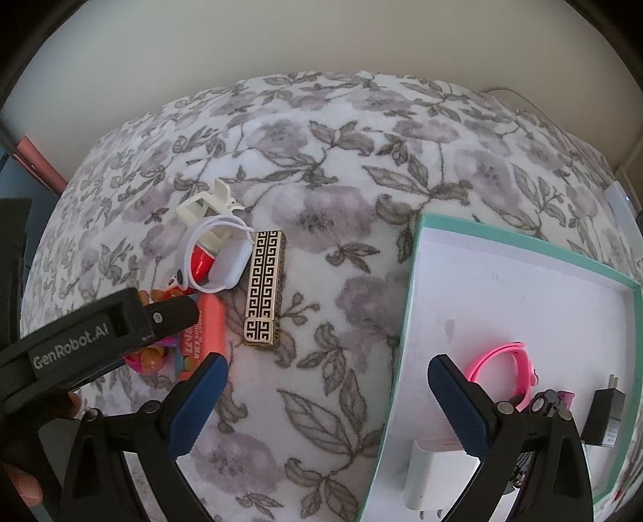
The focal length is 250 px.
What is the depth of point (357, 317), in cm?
15.9
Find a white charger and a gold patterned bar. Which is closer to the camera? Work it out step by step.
White charger: at (434, 478), depth ≈ 9.2 cm
Gold patterned bar: at (265, 287), depth ≈ 15.8 cm
Compare the depths: 9.2 < 15.8
Closer to the camera: white charger
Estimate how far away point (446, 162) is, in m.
0.189
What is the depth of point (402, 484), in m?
0.115
